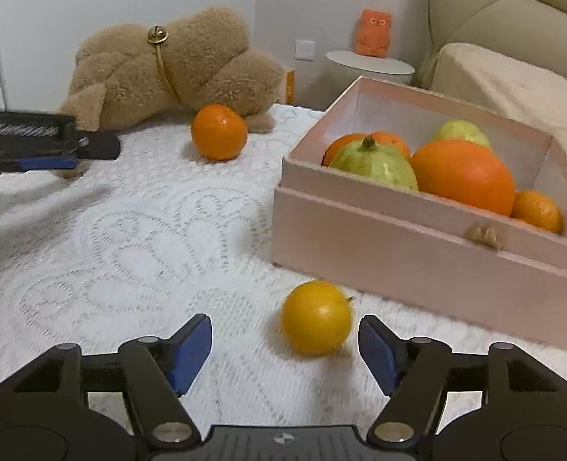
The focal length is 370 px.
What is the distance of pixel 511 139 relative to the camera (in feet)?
0.956

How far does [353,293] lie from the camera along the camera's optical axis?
0.202 meters

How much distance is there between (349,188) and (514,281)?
0.096m

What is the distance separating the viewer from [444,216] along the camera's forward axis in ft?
0.529

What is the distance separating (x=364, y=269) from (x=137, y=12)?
86.4 centimetres

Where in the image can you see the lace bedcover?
(118, 246)

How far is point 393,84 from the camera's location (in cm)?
31.1

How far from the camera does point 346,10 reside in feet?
4.434

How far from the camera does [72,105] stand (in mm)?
273

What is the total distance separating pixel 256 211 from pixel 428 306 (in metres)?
0.129

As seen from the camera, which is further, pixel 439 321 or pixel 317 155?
pixel 317 155

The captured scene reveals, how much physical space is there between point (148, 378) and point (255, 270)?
14.0 cm

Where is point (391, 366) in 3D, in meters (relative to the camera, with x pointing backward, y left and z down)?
(-0.094, -0.029, 0.037)

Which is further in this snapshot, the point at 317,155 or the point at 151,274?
the point at 317,155

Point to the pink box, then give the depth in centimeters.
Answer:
(440, 246), 16.7 centimeters

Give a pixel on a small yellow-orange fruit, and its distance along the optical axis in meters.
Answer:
(316, 318), 0.154 meters

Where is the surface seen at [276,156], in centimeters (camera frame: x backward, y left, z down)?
(-32.1, 0.6, -6.4)

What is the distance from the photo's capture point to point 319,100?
162.2 cm

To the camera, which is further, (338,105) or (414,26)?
(414,26)

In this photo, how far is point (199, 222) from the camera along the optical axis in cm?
24.2
